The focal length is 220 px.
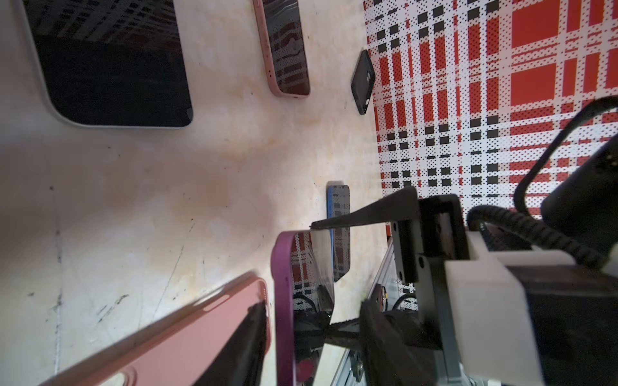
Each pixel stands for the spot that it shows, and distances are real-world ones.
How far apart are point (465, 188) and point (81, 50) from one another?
71.5 cm

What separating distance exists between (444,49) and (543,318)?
24.83 inches

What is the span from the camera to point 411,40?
0.549m

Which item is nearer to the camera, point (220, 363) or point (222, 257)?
point (220, 363)

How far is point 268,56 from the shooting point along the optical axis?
23.3 centimetres

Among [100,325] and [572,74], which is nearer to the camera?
[100,325]

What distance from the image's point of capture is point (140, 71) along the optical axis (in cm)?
13.3

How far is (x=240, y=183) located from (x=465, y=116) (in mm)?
585

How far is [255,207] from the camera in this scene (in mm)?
219

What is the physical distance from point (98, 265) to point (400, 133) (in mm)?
655

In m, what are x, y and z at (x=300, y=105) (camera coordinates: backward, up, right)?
(-0.291, 0.107, -0.018)

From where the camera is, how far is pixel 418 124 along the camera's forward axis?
1.961 feet

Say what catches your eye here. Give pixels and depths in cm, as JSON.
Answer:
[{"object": "pink phone case", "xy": [183, 334], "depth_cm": 15.7}]

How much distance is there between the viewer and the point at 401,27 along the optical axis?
0.552m

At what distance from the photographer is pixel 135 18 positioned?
0.428 feet

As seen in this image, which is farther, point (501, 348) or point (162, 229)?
point (162, 229)

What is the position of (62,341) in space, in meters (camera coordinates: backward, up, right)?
(-0.108, -0.070, -0.125)

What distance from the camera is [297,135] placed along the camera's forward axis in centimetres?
28.5
